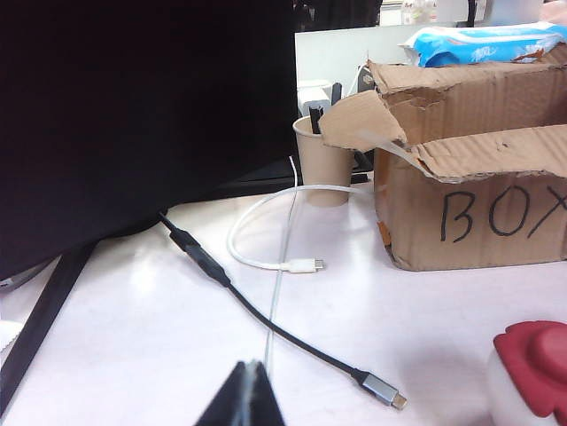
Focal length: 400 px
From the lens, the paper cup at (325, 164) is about forty-five centimetres away.
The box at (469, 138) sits twenty-eight centimetres from the camera.
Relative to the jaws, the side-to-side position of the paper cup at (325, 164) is four centimetres right.
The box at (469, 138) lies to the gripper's right.
